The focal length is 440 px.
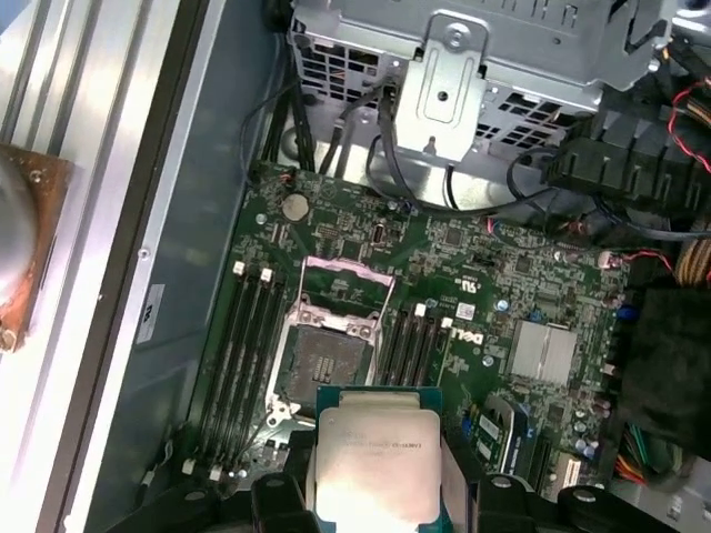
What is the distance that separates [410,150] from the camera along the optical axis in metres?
0.262

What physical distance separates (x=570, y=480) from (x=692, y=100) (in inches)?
10.51

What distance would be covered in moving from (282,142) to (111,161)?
139mm

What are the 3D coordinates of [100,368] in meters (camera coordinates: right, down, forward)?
(-0.105, 0.040, 0.182)

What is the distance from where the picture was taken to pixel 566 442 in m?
0.338

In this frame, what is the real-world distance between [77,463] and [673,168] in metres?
0.357

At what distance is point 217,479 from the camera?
0.311 meters

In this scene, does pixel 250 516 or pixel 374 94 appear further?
pixel 374 94

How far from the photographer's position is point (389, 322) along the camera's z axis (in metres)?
0.336

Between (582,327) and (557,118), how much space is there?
16.2 centimetres

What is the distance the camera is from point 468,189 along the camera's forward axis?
35.5 centimetres

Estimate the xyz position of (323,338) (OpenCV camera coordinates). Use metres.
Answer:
(-0.022, 0.050, 0.331)

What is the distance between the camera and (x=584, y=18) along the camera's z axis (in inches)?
10.34

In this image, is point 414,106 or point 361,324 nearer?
point 414,106

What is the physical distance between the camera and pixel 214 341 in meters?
0.332

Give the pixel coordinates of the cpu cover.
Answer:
(349, 270)

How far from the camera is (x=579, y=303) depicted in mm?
342

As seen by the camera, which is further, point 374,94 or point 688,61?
point 374,94
